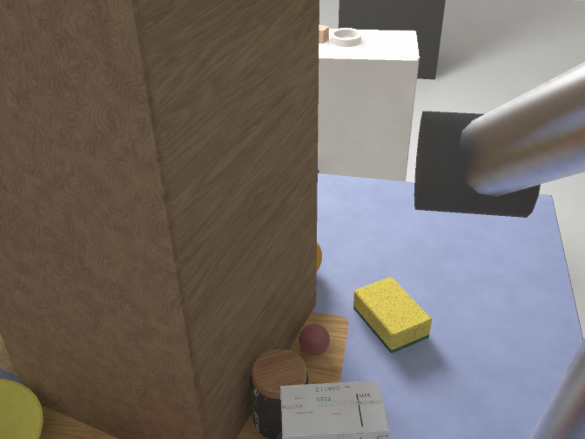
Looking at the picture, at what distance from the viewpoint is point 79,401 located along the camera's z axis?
0.765m

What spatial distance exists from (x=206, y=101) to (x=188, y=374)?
0.274 m

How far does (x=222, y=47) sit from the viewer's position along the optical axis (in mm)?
519

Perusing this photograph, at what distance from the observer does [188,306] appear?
0.573 meters

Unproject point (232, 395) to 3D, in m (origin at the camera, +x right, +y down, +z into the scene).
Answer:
(-0.068, 0.199, 0.728)

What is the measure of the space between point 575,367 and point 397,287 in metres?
0.514

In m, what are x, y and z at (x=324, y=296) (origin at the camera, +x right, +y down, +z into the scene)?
(0.048, 0.117, 0.971)

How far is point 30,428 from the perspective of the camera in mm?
770

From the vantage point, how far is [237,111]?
57.0 centimetres

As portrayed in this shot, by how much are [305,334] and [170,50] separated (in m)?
0.499

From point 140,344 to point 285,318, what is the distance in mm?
247

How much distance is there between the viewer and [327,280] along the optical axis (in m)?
0.999

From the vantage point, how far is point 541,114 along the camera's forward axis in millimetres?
358

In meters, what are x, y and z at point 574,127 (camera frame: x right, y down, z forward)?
(0.146, -0.048, 0.336)

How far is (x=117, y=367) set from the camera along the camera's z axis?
2.225 feet

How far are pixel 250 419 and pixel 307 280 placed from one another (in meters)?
0.202

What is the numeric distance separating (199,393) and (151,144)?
29.3 cm

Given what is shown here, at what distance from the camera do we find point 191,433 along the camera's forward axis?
692mm
